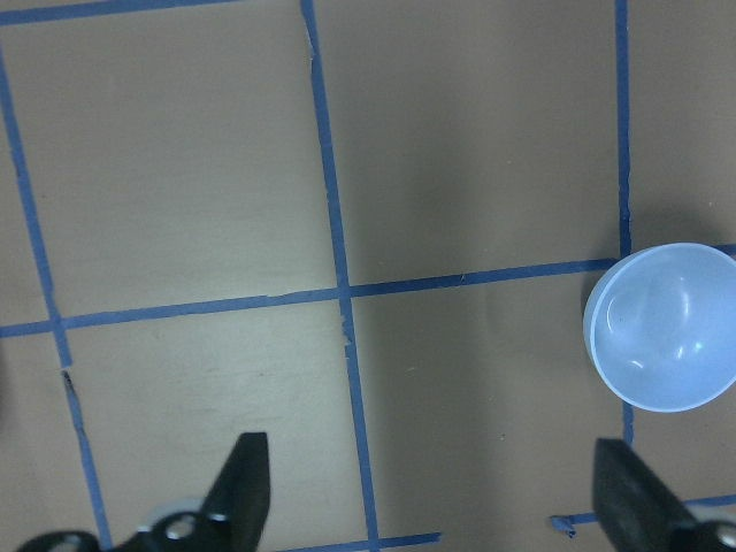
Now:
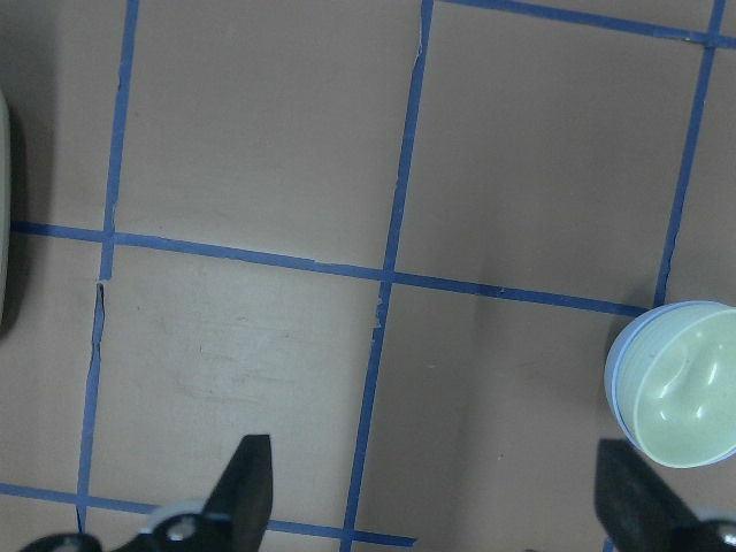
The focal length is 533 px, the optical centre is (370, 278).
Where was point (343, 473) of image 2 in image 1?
[352, 488]
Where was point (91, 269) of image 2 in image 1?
[50, 360]
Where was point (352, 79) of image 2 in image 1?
[252, 102]
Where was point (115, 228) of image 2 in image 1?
[60, 314]
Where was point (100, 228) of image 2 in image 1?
[46, 318]
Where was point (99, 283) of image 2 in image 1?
[62, 371]
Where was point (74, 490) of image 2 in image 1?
out of view
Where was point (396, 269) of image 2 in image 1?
[350, 283]
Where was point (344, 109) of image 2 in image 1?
[253, 135]
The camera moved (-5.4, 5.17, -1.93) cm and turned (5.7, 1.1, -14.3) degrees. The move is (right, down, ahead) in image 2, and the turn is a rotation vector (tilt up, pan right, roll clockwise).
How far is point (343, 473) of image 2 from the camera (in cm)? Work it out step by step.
Match in image 1: (352, 488)
Lens distortion: small
With the camera's turn undone = (352, 488) rotated by (-5.7, -1.1, 14.3) degrees = (280, 539)
Parallax in y = 539 - 473 = 66 px
Pixels from centre = 539 - 278 = 261 px
Depth = (focal length * move down - pixels from centre * move ahead) / parallax = (533 * 5.17 - 261 * (-1.93)) / 66 = (2755.61 - (-503.73)) / 66 = 3259.34 / 66 = 49.4 cm
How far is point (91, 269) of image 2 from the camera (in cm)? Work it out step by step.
Match in image 1: (50, 360)
Lens distortion: small
With the camera's turn undone = (50, 360) rotated by (-5.7, -1.1, 14.3) degrees = (14, 330)
Parallax in x = 14 - 91 = -77 px
Pixels from centre = 14 - 370 = -356 px
Depth = (focal length * move right - pixels from centre * move ahead) / parallax = (533 * (-5.4) - (-356) * (-1.93)) / (-77) = (-2878.2 - 687.08) / (-77) = -3565.28 / (-77) = 46.3 cm
